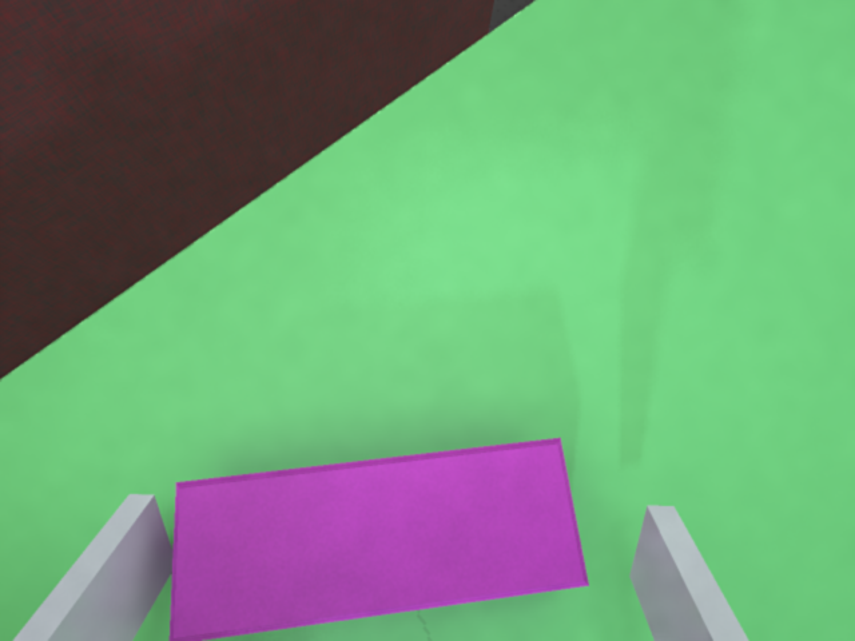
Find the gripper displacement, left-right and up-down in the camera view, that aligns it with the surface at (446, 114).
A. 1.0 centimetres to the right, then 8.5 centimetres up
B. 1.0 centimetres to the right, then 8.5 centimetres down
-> A
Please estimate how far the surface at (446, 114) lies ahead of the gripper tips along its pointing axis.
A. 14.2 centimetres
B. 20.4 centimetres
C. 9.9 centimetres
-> C
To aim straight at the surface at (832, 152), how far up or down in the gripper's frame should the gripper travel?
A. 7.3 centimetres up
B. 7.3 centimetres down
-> A
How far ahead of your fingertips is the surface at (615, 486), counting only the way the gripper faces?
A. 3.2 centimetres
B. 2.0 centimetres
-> B
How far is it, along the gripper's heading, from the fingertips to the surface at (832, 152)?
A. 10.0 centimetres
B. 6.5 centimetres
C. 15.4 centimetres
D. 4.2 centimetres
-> A
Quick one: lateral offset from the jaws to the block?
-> 0.5 centimetres to the left
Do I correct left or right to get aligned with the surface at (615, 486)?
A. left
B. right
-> B
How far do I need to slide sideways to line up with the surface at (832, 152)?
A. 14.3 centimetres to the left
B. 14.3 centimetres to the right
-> B
